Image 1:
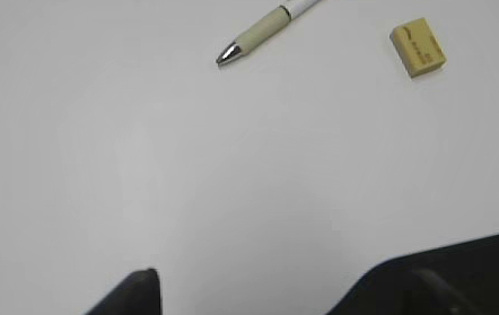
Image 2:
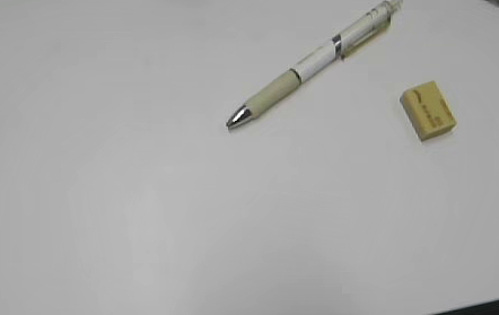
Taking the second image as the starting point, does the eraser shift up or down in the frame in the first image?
up
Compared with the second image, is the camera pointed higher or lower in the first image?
lower
